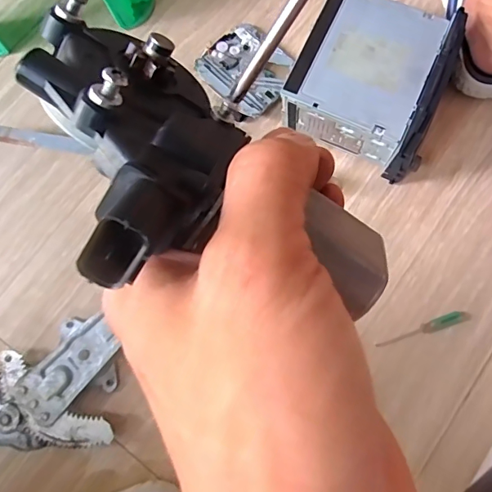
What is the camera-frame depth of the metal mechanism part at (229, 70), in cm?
67.4
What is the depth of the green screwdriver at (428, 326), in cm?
61.0
